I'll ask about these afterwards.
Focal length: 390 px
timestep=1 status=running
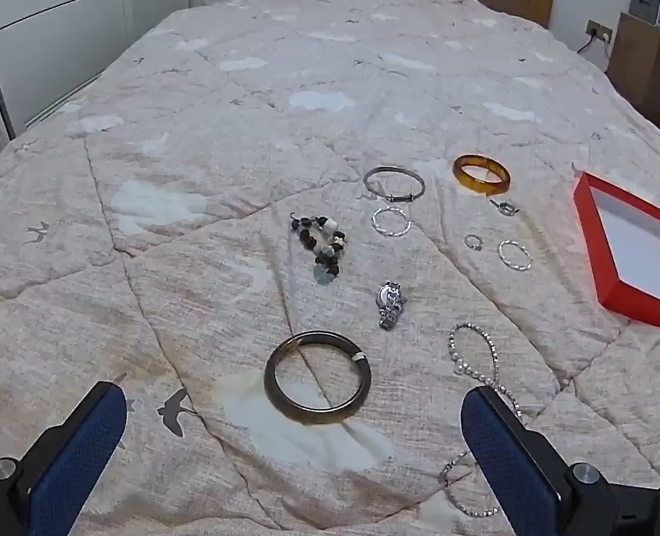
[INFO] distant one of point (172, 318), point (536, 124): Point (536, 124).
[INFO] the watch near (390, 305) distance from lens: 0.327 metres.
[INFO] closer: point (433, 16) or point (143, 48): Point (143, 48).
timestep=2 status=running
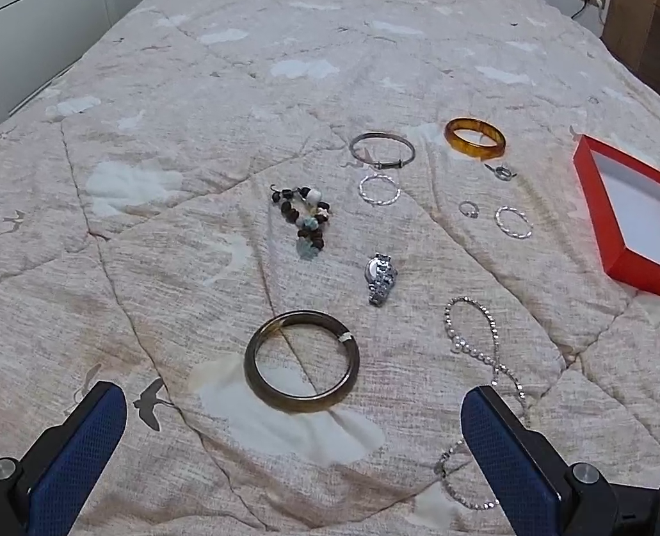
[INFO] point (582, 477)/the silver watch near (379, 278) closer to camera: Point (582, 477).
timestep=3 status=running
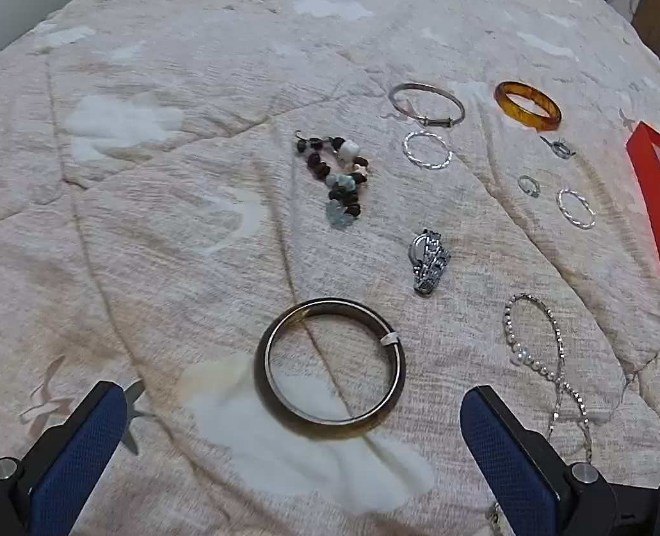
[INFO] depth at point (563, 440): 0.179 metres.
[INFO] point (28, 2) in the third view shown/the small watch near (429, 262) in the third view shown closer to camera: The small watch near (429, 262) in the third view shown.
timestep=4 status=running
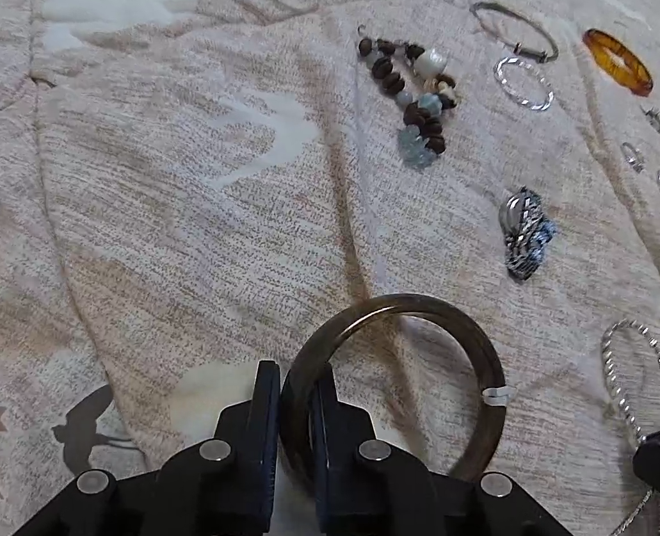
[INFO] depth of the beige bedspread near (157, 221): 0.140 metres.
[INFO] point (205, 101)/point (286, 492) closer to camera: Point (286, 492).
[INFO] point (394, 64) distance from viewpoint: 0.182 metres.
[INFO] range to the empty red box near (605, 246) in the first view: 0.340 metres.
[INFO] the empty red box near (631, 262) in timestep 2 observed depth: 0.281 metres.
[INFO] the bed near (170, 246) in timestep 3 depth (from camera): 0.218 metres.
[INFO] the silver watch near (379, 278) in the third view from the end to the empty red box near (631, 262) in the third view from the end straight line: 0.238 metres.
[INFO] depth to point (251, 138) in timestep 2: 0.394 metres.
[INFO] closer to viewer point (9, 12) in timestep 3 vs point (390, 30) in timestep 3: Point (390, 30) in timestep 3.
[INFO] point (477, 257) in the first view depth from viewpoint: 0.363 metres.
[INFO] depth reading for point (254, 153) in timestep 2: 0.377 metres.
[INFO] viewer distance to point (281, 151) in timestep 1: 0.455 metres.
